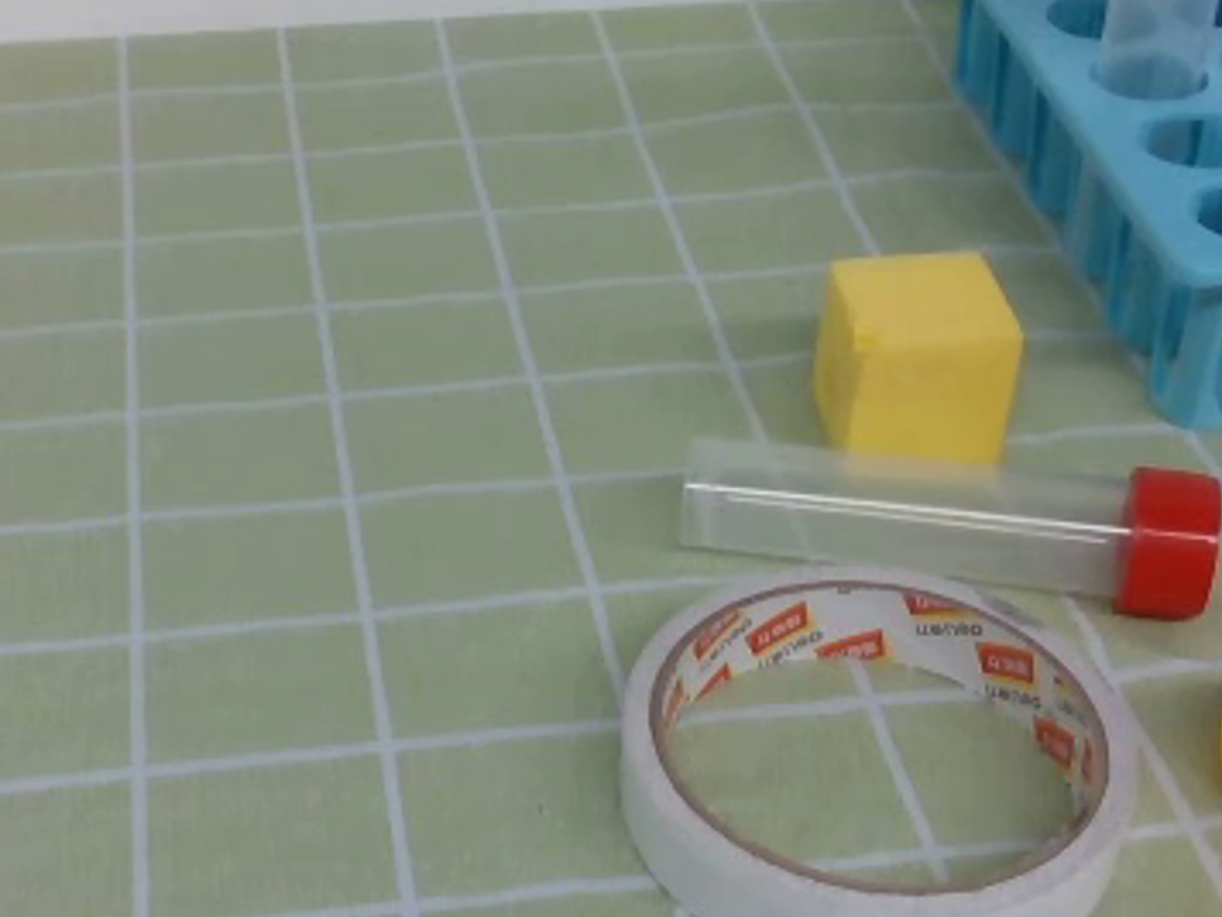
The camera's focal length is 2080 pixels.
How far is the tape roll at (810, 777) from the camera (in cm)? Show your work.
Real size: about 9.2 cm
Endpoints: (623, 777), (1137, 777)
Apparent size = 1137 - 623 = 514 px
Depth = focal length * real size / apparent size = 2080 * 9.2 / 514 = 37.2 cm
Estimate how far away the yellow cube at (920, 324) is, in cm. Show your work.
Real size: about 4.6 cm
Endpoints: (909, 456), (927, 254)
Apparent size = sqrt((927 - 909)^2 + (456 - 254)^2) = 203 px
Depth = focal length * real size / apparent size = 2080 * 4.6 / 203 = 47.1 cm
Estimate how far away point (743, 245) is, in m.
0.553
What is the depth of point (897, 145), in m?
0.592
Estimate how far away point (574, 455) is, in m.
0.481
